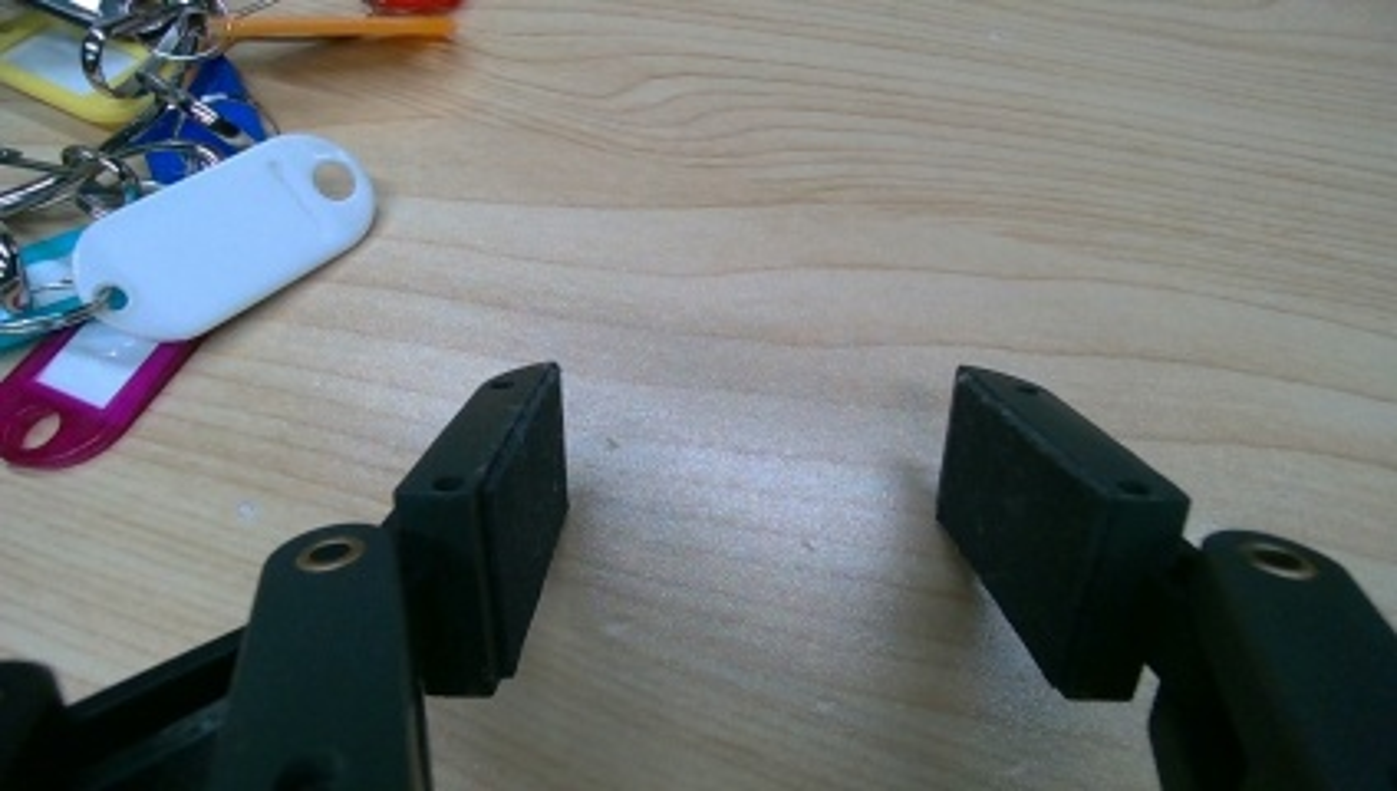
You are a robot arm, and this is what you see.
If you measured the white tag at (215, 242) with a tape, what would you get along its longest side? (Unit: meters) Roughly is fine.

0.04

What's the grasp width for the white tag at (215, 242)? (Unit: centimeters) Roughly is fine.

2

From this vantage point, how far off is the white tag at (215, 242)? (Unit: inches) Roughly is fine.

5

